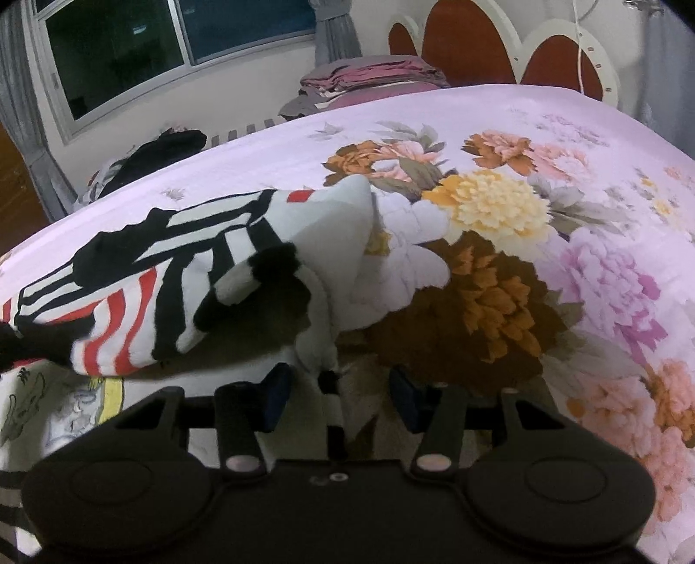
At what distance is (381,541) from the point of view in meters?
0.038

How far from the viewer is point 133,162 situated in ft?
3.347

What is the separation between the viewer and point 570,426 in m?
0.060

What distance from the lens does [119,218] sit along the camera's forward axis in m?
0.371

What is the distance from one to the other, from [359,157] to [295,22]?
169.3cm

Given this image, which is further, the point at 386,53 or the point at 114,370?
the point at 386,53

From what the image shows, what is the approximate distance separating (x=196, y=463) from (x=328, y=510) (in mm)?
27

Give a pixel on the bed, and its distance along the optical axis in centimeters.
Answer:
(500,113), 39.0 centimeters

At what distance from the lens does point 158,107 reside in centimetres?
137.5

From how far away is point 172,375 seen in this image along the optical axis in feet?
0.570

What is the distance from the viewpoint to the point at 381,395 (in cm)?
15.6

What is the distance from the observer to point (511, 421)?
0.223 ft

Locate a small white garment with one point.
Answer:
(143,278)

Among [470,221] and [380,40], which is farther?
[380,40]

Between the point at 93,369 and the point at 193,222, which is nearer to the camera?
the point at 93,369

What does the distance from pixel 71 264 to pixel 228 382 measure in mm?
325

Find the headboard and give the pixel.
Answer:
[469, 48]

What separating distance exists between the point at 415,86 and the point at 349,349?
3.188 ft

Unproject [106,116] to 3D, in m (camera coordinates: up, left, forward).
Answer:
(1.023, 1.335, 1.279)

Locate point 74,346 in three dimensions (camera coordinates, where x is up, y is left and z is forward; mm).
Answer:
(-40, 207, 187)
